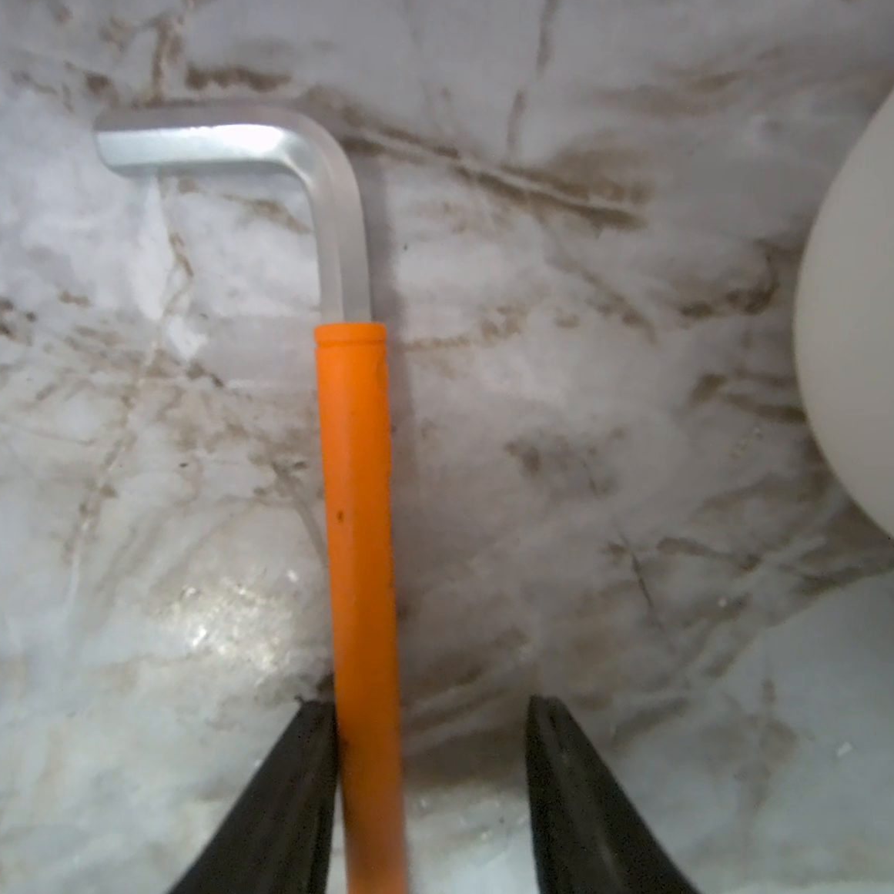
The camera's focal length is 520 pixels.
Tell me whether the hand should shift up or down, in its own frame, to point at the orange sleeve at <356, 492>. up
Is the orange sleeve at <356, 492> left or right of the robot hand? left
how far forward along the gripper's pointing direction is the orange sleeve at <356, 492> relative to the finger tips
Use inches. 0.3
